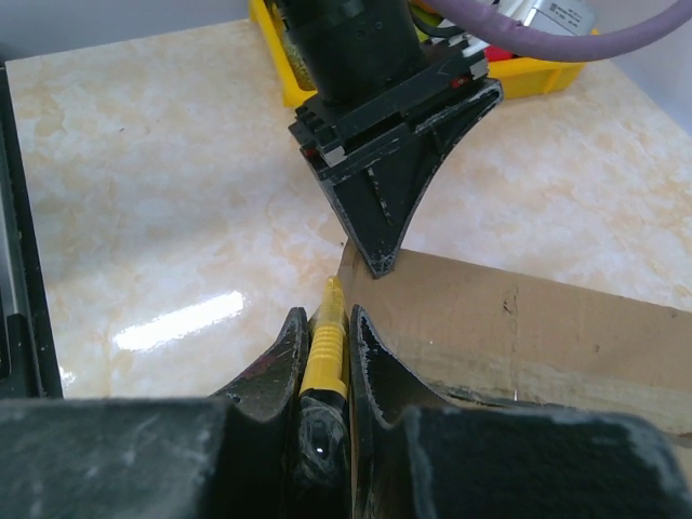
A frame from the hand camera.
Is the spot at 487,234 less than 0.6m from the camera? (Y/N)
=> Y
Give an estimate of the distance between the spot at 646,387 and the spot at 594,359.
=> It's about 0.032m.
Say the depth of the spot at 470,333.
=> That's 0.250m.
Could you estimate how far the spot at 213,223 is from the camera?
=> It's 0.384m away.
